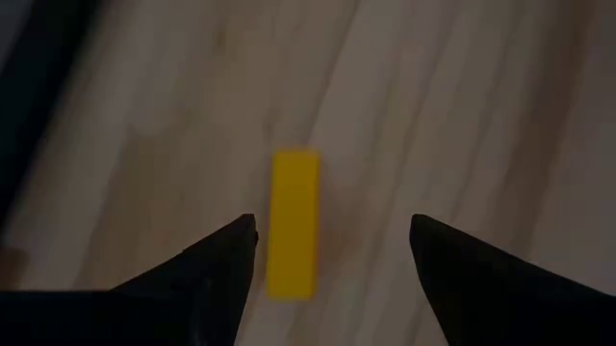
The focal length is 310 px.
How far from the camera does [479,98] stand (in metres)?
0.186

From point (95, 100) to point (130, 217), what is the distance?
2.60 inches

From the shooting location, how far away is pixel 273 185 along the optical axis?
0.157 meters

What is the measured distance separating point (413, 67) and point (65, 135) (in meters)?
0.196

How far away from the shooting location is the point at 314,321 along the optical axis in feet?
0.557

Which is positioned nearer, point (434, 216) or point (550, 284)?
point (550, 284)

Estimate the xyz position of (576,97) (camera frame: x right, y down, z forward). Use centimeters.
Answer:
(16.5, -4.9, 19.2)

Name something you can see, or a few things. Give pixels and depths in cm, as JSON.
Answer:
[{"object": "yellow block", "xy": [293, 221], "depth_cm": 15.7}]

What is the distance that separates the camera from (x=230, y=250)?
78 mm

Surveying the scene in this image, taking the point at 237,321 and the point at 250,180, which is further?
the point at 250,180

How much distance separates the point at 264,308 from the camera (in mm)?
168

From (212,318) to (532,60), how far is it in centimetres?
22.6

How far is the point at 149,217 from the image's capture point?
16.5cm

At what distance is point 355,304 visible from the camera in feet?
0.565

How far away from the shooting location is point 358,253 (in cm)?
17.4

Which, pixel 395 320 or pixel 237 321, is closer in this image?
pixel 237 321

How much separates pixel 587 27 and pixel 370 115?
154mm

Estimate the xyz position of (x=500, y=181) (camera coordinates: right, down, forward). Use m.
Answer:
(0.113, 0.003, 0.184)
